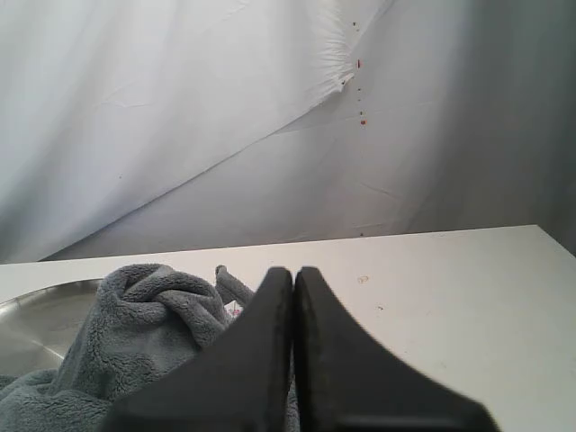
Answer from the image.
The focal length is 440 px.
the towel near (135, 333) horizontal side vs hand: Left.
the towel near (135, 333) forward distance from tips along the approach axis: 6.9 in.
